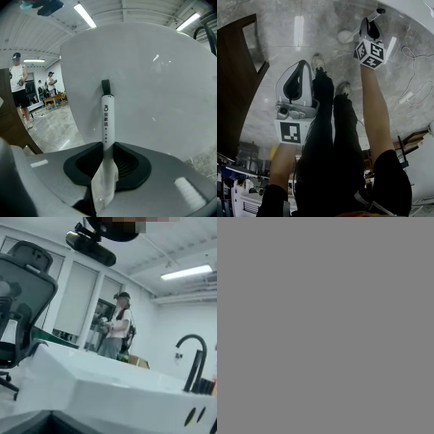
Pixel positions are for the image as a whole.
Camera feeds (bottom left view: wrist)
> How far is point (66, 319) from where the picture was taken?
About 342 cm.
> Measure point (52, 272) to the office chair at (0, 325), straight line.
About 285 cm.
> Nearer to camera: point (157, 247), or the office chair at (0, 325)?
The office chair at (0, 325).
> What's the distance to point (54, 280) from the camera position?
About 94 cm.
